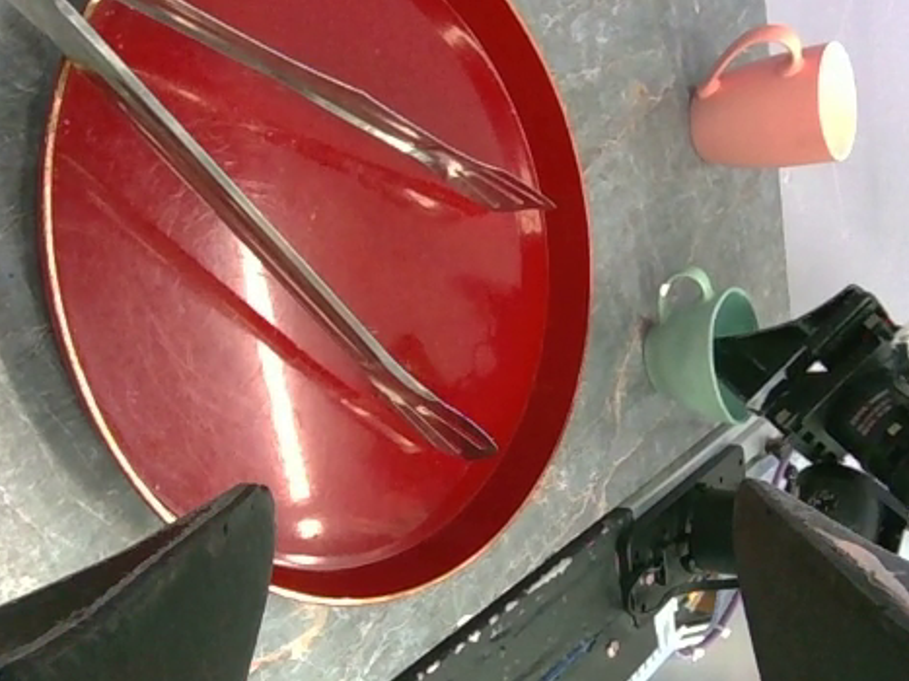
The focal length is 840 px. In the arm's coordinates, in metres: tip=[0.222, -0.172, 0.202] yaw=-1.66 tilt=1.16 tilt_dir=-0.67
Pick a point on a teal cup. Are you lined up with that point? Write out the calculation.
Teal cup: pixel (711, 318)
Going straight down, the gripper lands at: (34, 443)
Gap right in the picture ≈ 0.386 m
Gap up in the picture ≈ 0.058 m
Picture right, in the arm's axes = (cos(yaw), sin(yaw)) = (cos(-1.66), sin(-1.66)) = (-0.089, -0.996)
Picture up, in the arm's axes = (-sin(yaw), cos(yaw)) = (0.996, -0.089)
Move = gap right × picture right + gap up × picture up = 0.386 × (-0.089, -0.996) + 0.058 × (0.996, -0.089) = (0.023, -0.390) m
Goal = tip + move = (0.222, -0.172) + (0.023, -0.390) = (0.245, -0.562) m
Length of the move = √(0.023² + (-0.390)²) = 0.391 m
Lined up (within 0.02 m)? 0.391 ≥ 0.02, so no
